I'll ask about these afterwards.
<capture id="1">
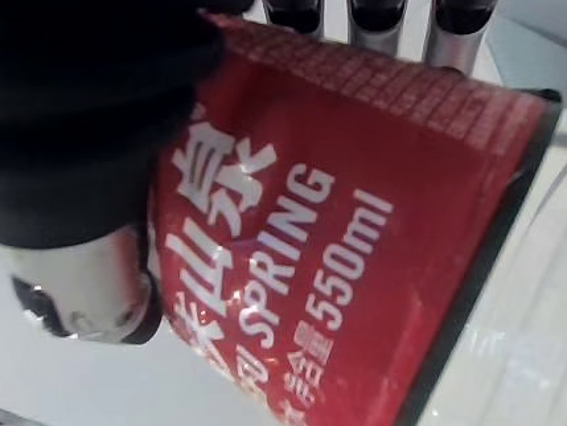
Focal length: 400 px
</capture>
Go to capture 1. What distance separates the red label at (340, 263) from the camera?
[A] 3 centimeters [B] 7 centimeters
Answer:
B
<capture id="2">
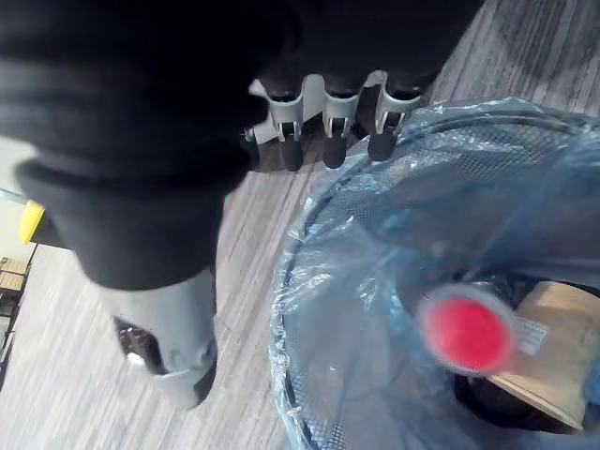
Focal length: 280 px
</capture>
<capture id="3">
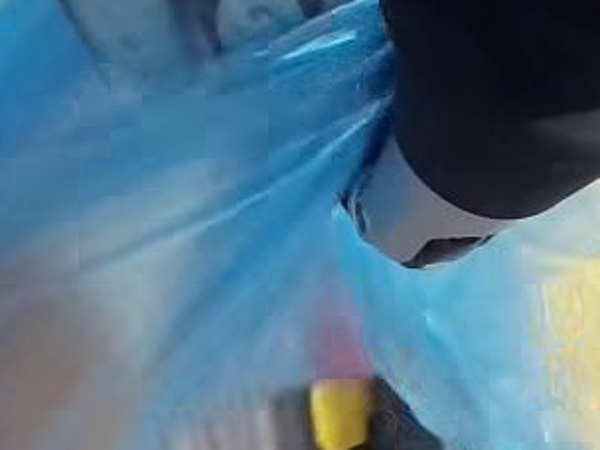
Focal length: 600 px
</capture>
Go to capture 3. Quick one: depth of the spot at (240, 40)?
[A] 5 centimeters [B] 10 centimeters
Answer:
B
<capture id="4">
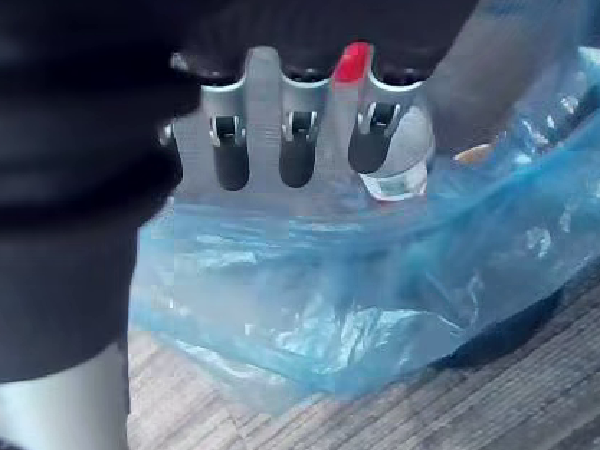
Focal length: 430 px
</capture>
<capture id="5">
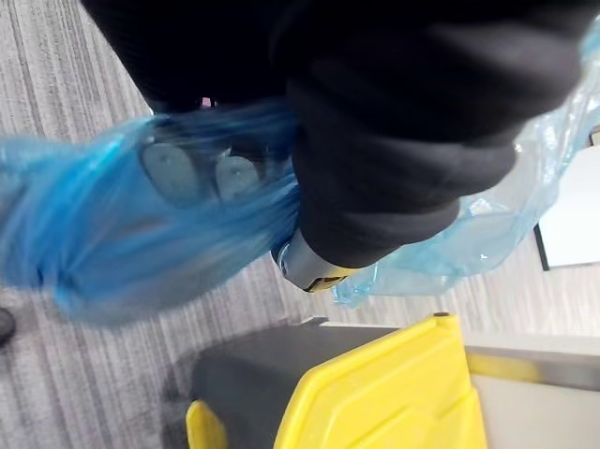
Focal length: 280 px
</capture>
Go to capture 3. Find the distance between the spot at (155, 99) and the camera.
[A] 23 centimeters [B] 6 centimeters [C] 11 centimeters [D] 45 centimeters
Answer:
C
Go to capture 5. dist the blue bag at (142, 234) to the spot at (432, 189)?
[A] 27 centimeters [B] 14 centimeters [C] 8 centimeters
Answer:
C
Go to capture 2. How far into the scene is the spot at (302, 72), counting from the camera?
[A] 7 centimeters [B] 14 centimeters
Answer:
A
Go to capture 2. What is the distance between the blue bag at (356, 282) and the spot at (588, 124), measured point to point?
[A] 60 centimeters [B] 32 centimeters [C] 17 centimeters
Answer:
C
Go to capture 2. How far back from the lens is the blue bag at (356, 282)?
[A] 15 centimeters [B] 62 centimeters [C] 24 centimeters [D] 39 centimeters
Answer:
C
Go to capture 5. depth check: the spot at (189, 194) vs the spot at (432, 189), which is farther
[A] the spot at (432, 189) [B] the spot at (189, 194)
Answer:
B
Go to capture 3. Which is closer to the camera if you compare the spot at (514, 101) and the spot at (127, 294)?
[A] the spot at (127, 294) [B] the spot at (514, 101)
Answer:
B
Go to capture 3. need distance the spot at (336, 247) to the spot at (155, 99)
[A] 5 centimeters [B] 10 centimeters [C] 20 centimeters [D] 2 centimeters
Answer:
A
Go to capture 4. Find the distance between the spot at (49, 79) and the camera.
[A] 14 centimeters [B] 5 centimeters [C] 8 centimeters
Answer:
B
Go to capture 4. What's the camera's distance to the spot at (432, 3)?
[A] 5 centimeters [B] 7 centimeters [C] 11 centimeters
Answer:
B
